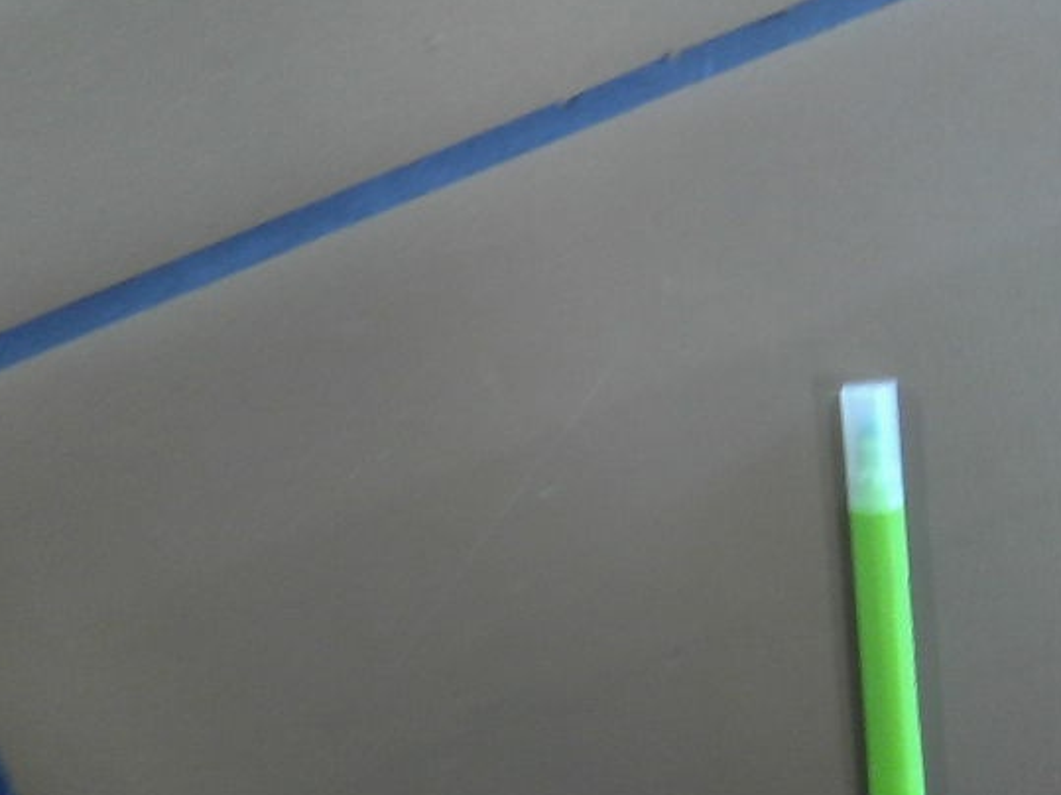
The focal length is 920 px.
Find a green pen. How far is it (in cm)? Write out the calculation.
Pixel: (884, 605)
Edges: (855, 608), (910, 604)
Apparent size = sqrt((910 - 855)**2 + (608 - 604)**2) = 55 px
Real size ~ 1.6 cm
Distance = focal length * real size / apparent size = 920 * 1.6 / 55 = 26.8 cm
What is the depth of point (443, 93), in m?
0.250
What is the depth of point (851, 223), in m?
0.254
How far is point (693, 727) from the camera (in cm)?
26.8
